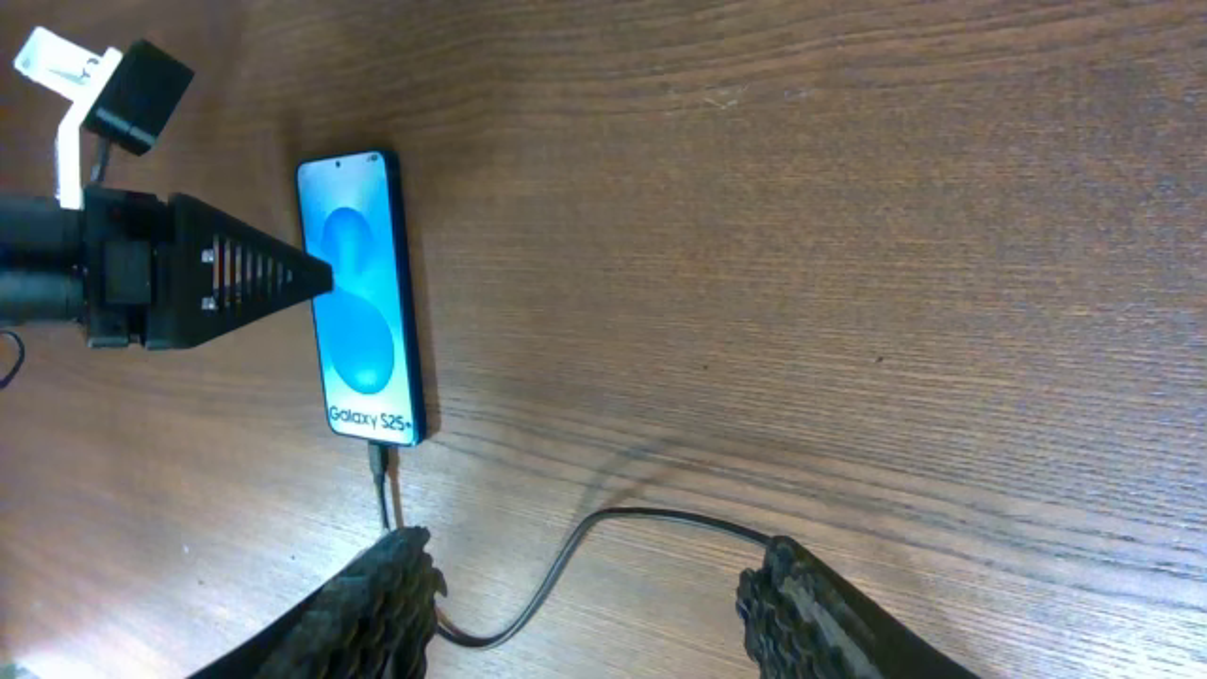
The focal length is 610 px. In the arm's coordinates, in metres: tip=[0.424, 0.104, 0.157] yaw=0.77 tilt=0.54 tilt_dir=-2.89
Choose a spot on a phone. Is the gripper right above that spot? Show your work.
Phone: at (349, 185)
Spot straight below the gripper: (794, 363)
Gap right in the image ≈ -0.230 m
Gap up in the image ≈ 0.073 m
Image right, in the arm's axes = (cos(yaw), sin(yaw)) = (cos(0.77), sin(0.77)) = (0.718, 0.696)
Image up, in the arm's axes = (-sin(yaw), cos(yaw)) = (-0.696, 0.718)
Move = gap right × image right + gap up × image up = -0.230 × (0.718, 0.696) + 0.073 × (-0.696, 0.718) = (-0.216, -0.108) m
Target = tip + move = (0.424, 0.104) + (-0.216, -0.108) = (0.208, -0.004) m
Length of the move = √((-0.216)² + (-0.108)²) = 0.241 m
Lined up (within 0.02 m)? 0.241 ≥ 0.02, so no
